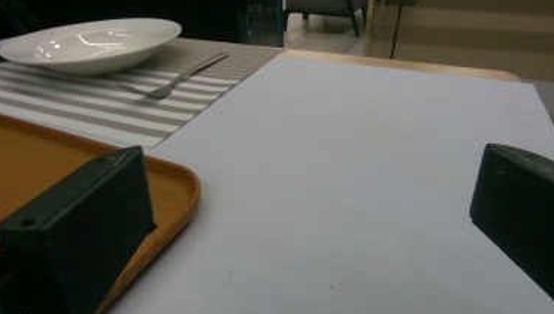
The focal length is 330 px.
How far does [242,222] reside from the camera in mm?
193

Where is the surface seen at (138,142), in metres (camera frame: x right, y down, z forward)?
(-0.116, -0.012, 0.276)

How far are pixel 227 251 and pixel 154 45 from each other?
1.019 ft

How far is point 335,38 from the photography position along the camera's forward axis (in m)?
3.18

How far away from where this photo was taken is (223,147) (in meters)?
0.26

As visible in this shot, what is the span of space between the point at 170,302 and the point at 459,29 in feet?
5.06

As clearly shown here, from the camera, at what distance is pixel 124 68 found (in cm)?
41.0

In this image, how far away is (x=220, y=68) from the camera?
0.42 m

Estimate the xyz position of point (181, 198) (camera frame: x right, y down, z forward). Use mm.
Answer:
(-60, 26, 207)

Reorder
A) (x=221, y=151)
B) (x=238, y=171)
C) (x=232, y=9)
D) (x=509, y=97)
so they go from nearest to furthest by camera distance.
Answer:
(x=238, y=171) < (x=221, y=151) < (x=509, y=97) < (x=232, y=9)

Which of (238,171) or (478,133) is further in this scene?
(478,133)

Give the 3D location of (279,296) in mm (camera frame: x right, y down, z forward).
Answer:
(1, 65, 150)

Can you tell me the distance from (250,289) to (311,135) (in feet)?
0.49

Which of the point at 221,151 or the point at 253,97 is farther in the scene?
the point at 253,97

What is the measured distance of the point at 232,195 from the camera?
0.21 metres

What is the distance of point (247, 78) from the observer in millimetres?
389

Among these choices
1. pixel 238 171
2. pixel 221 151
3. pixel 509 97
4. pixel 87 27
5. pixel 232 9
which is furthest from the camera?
pixel 232 9

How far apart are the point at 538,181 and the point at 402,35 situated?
60.10 inches

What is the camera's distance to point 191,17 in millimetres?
1410

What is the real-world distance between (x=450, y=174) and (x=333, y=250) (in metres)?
0.11

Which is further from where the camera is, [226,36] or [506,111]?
[226,36]

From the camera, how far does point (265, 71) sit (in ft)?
1.35

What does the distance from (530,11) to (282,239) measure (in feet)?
5.04
